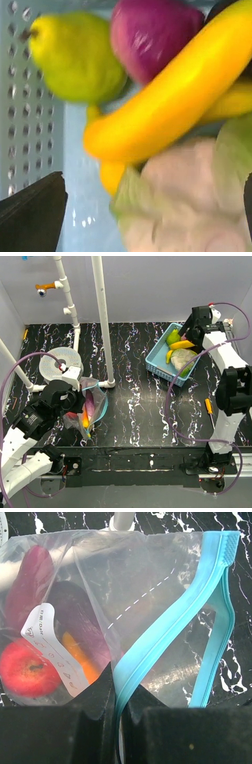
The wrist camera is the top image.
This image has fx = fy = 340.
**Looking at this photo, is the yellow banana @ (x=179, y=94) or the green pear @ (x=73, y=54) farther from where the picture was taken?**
green pear

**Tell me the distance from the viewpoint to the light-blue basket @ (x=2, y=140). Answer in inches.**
9.9

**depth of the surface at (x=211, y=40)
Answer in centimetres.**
18.4

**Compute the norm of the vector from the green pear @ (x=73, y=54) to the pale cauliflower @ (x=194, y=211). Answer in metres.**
0.131

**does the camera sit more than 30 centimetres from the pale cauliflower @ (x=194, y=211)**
no

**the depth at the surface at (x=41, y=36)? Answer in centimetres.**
22.2

